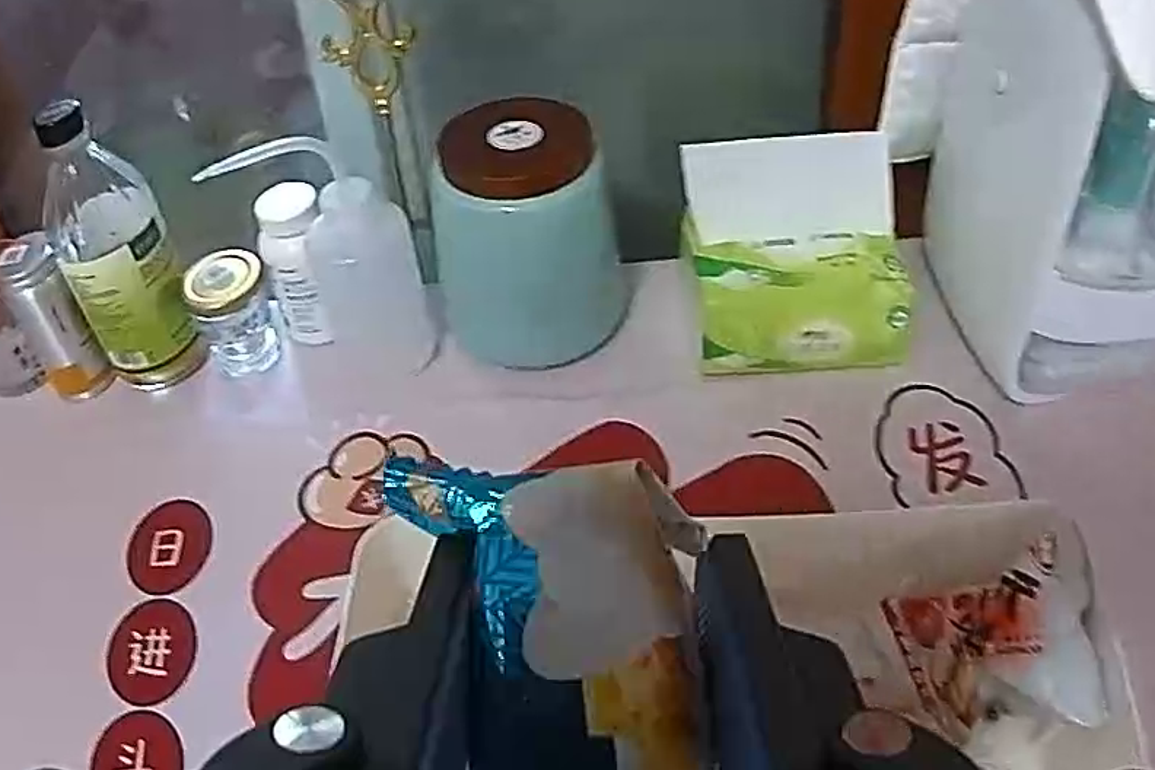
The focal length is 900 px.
Q1. With the gripper at the image centre, which of its sides is less likely to bump the white tray located at [1116, 671], right or left?
A1. Left

Q2. Pushing a blind up over this picture from the bottom, which disappears first: the teal canister located at [533, 241] or the blue foil snack packet located at [525, 751]?
A2. The blue foil snack packet

Q3. In which direction, left or right, would the white tray located at [1116, 671] travel across the frame if it were brought toward the middle?
A3. Left

Q4. After a vertical flip (top swapped with bottom), which half of the image would the part of the green tissue box located at [802, 285] be in, right or left?
A4. Right

